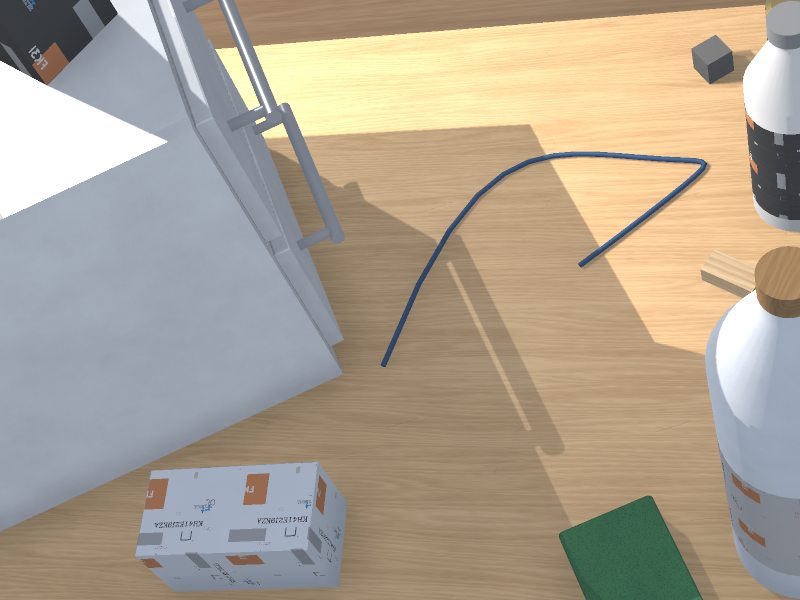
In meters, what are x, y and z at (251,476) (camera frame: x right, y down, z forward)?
(-0.103, 0.122, 0.924)

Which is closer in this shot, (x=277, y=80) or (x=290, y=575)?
(x=290, y=575)

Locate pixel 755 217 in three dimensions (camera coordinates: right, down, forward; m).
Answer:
(0.269, -0.062, 1.010)

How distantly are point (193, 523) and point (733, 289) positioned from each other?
42.2cm

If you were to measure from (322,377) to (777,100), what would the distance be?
39.2 cm

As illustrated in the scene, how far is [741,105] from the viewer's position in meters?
1.071

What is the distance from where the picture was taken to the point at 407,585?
92.5cm

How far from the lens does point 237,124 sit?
0.896 meters

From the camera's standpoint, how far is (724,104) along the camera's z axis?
1.076m

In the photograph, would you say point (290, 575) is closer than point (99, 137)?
No

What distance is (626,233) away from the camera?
103.1 cm

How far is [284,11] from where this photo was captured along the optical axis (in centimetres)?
160.8

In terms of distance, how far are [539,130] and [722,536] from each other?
15.31 inches

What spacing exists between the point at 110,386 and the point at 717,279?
447mm

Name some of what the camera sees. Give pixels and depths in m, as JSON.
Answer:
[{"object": "block", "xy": [729, 274], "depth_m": 0.973}, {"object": "cube", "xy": [712, 59], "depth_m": 1.074}]

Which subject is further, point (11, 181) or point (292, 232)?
point (292, 232)

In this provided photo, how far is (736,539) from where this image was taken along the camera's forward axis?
2.781 ft

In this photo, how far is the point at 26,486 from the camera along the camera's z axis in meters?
1.008
